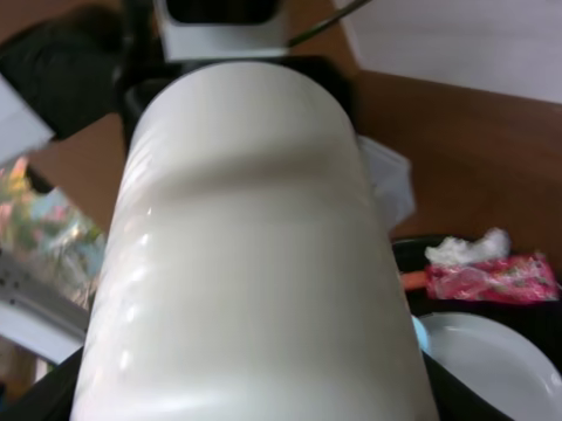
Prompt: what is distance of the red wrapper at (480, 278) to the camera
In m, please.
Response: 0.455 metres

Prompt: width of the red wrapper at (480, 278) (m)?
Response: 0.048 metres

